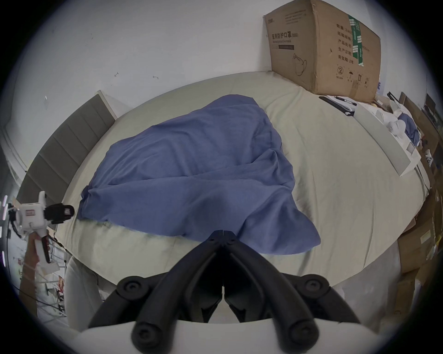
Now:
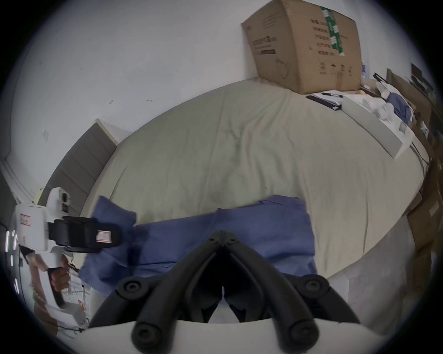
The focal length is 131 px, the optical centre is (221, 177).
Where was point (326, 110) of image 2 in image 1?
[338, 113]
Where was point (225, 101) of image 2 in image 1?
[234, 87]
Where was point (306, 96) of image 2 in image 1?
[319, 96]
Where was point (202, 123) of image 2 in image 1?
[207, 104]
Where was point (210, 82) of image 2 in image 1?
[221, 68]
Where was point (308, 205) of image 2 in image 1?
[315, 206]
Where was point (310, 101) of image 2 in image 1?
[323, 102]
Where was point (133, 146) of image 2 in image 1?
[132, 121]
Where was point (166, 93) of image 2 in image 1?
[174, 72]
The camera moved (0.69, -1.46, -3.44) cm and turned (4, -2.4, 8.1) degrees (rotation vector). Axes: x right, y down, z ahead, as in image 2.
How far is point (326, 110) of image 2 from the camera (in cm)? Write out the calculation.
Same point in image 1: (338, 113)
Lens distortion: too large to triangulate
Estimated depth ≈ 33.0 cm
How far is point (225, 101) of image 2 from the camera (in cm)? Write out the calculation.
Same point in image 1: (234, 87)
Lens distortion: too large to triangulate
Estimated depth ≈ 60.5 cm
